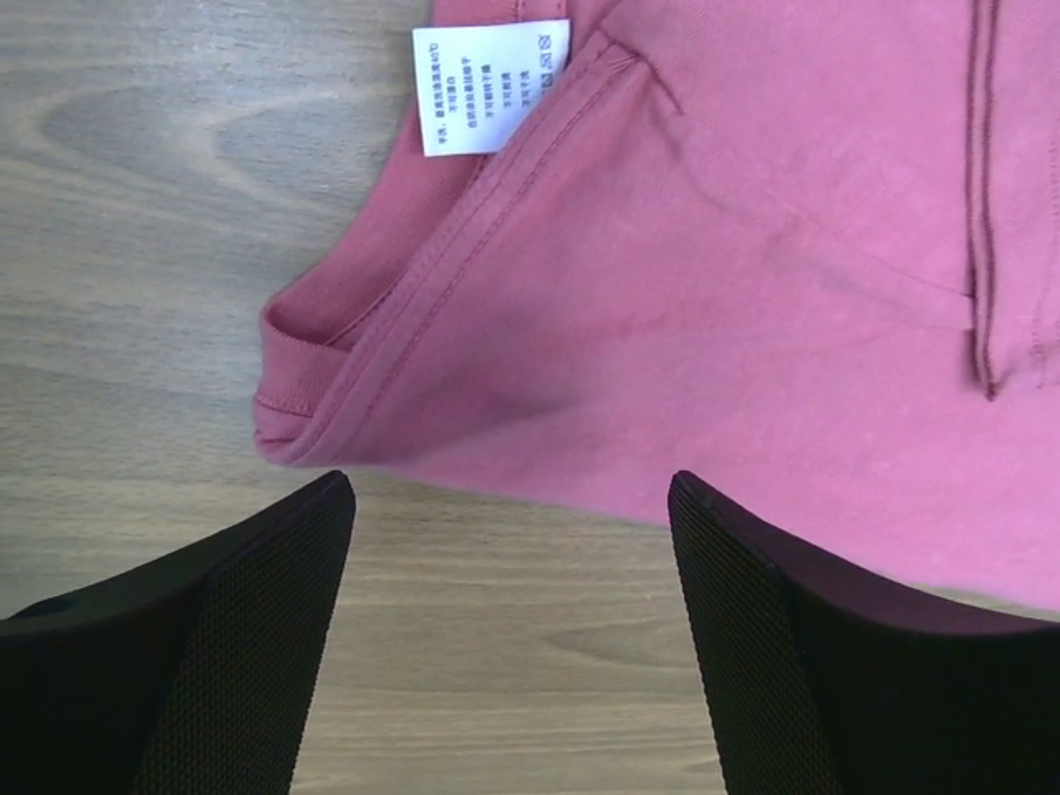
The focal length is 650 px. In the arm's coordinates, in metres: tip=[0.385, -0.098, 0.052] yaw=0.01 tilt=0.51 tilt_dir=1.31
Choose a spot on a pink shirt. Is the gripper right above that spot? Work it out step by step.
Pink shirt: at (756, 264)
Spot straight below the gripper: (493, 426)
Gap right in the image: about 0.071 m
Gap up in the image: about 0.043 m
Image right, in the arm's axes = (cos(yaw), sin(yaw)) = (cos(0.01), sin(0.01)) = (1.000, 0.010)
Image up, in the arm's axes = (-sin(yaw), cos(yaw)) = (-0.010, 1.000)
Move = gap right * image right + gap up * image up = 0.071 * (1.000, 0.010) + 0.043 * (-0.010, 1.000) = (0.071, 0.044) m
Goal = tip + move = (0.385, -0.098) + (0.071, 0.044) = (0.456, -0.054) m
Distance to move = sqrt(0.071^2 + 0.044^2) = 0.084 m
Lined up (within 0.02 m)? 0.084 >= 0.02, so no
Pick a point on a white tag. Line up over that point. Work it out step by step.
White tag: at (484, 75)
Spot straight below the gripper: (493, 426)
Gap right in the image: about 0.000 m
Gap up in the image: about 0.087 m
Image right, in the arm's axes = (cos(yaw), sin(yaw)) = (cos(0.01), sin(0.01)) = (1.000, 0.010)
Image up, in the arm's axes = (-sin(yaw), cos(yaw)) = (-0.010, 1.000)
Move = gap right * image right + gap up * image up = 0.000 * (1.000, 0.010) + 0.087 * (-0.010, 1.000) = (-0.001, 0.087) m
Goal = tip + move = (0.385, -0.098) + (-0.001, 0.087) = (0.384, -0.011) m
Distance to move = sqrt((-0.001)^2 + 0.087^2) = 0.087 m
Lined up before moving (within 0.02 m)? 0.087 >= 0.02, so no
